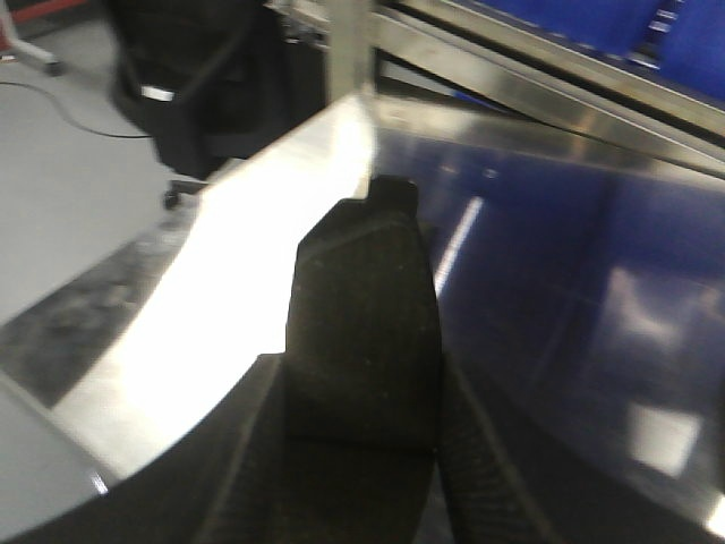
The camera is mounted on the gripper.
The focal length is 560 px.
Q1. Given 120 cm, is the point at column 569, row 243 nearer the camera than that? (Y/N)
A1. Y

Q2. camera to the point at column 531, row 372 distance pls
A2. 37.2 cm

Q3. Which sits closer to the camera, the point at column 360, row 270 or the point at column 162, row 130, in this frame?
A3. the point at column 360, row 270

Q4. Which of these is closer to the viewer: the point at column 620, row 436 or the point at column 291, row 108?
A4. the point at column 620, row 436

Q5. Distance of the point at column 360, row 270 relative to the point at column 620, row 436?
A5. 29.5 cm

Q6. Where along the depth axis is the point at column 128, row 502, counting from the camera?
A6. 6.7 cm

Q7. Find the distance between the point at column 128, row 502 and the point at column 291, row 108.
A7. 114.9 cm

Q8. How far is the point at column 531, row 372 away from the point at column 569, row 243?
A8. 14.4 cm

